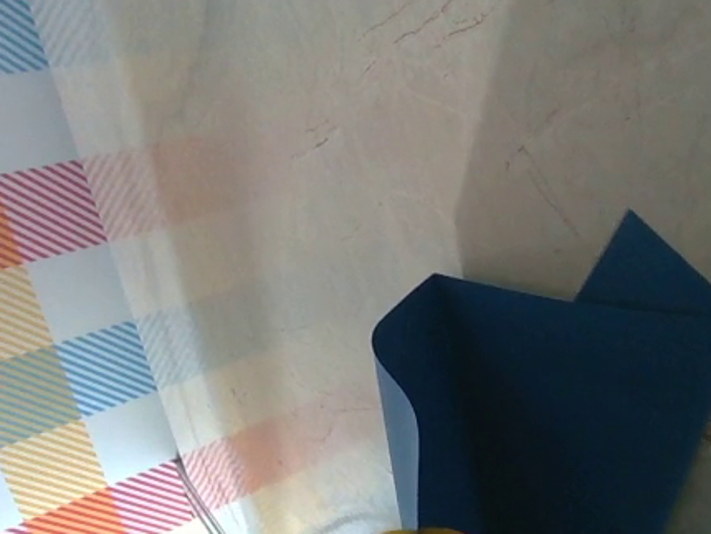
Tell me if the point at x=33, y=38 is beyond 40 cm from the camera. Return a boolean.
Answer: True
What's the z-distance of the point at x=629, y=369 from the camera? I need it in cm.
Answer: 10.6 cm
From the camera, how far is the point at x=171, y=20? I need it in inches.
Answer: 10.7 in
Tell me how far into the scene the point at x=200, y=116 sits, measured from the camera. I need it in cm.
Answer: 27.4 cm
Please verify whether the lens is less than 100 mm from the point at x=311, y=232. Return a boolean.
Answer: False
